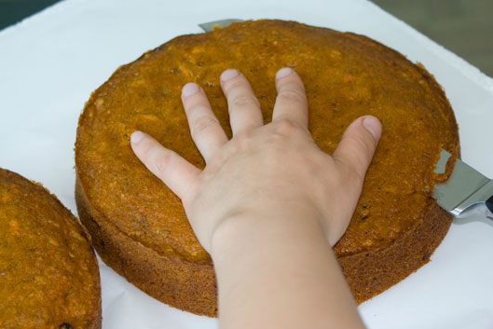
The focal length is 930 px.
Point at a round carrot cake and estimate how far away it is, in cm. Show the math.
Location: (333, 104)
Edge pixels: (78, 169), (456, 135)
Apparent span = √((456 - 78)² + (169 - 135)²) = 380 px
Actual span ≈ 22.5 cm
Depth = focal length · actual span / apparent span = 930 · 22.5 / 380 = 55.1 cm
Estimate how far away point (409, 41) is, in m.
0.69
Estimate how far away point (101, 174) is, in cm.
55.1
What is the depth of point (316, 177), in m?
0.46
